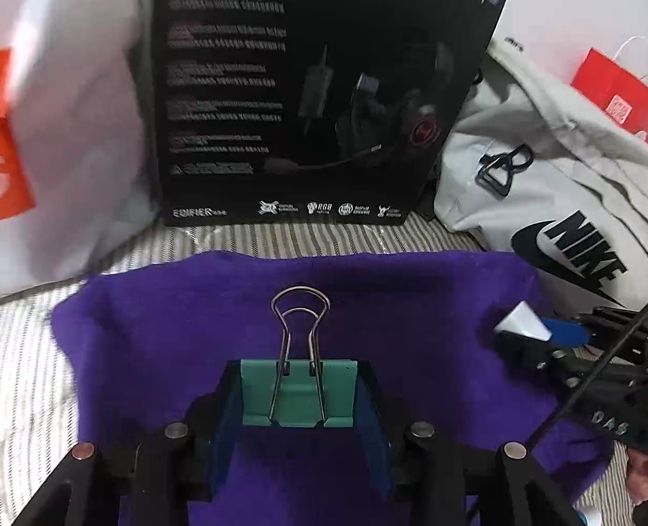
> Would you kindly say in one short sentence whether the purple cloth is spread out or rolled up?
The purple cloth is spread out.
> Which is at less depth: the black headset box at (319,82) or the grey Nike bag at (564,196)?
The black headset box
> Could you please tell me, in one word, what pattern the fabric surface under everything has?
Striped
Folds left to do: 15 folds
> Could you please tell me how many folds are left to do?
15 folds
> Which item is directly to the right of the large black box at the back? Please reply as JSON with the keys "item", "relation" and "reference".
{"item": "grey Nike bag", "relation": "right of", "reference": "black box"}
